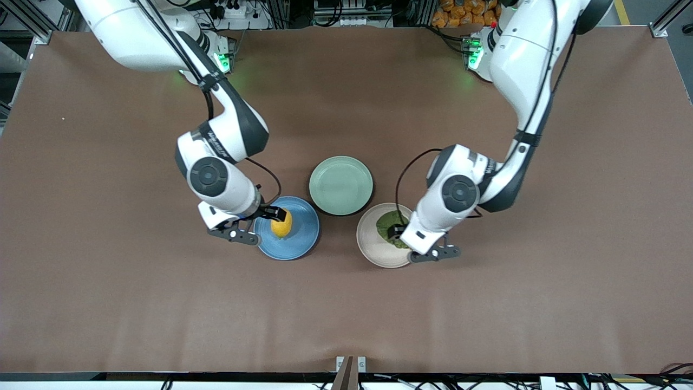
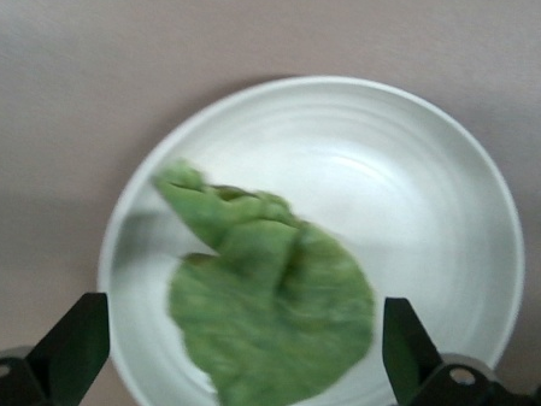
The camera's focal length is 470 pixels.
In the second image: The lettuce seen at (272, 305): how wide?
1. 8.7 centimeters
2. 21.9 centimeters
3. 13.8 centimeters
1.
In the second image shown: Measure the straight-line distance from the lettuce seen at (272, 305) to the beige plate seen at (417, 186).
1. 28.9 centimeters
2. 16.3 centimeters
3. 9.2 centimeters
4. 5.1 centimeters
3.
